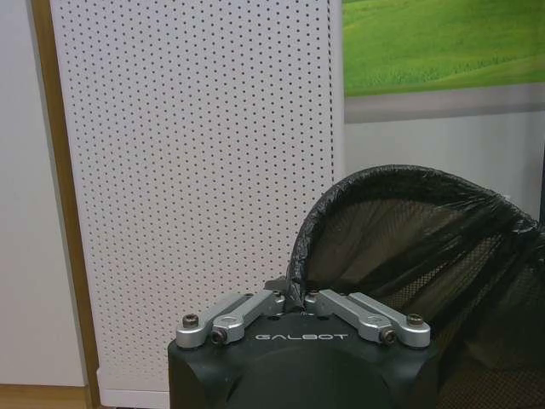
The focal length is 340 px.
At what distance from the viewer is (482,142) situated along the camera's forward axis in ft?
3.471

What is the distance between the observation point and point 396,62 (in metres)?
1.055

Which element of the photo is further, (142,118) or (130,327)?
(130,327)

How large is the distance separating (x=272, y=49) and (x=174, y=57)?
0.182 m

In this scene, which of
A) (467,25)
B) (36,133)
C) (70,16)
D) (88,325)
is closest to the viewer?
(70,16)

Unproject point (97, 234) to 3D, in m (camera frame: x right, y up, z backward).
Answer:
(-0.367, -0.051, -0.694)

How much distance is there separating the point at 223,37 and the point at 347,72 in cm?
58.1

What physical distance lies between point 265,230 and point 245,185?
9.4 centimetres

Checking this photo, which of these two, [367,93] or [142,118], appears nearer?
[142,118]

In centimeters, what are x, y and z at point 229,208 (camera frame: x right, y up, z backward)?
(-8.6, 0.4, -65.0)

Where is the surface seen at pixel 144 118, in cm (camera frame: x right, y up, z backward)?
(-25.0, 17.6, -64.3)

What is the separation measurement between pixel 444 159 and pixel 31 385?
1314 millimetres

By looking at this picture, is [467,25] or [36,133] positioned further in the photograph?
[467,25]

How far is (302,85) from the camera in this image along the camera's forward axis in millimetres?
599

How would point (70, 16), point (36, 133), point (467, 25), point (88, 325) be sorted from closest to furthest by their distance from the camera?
1. point (70, 16)
2. point (36, 133)
3. point (88, 325)
4. point (467, 25)

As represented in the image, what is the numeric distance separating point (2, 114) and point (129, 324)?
521mm

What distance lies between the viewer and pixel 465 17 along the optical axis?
1.008 m

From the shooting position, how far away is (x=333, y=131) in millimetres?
608

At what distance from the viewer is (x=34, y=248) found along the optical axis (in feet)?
2.458

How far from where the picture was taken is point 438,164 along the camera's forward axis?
42.00 inches

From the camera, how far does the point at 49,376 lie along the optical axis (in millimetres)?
800

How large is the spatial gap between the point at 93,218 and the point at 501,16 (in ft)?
4.106

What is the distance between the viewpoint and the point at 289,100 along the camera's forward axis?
0.605 m
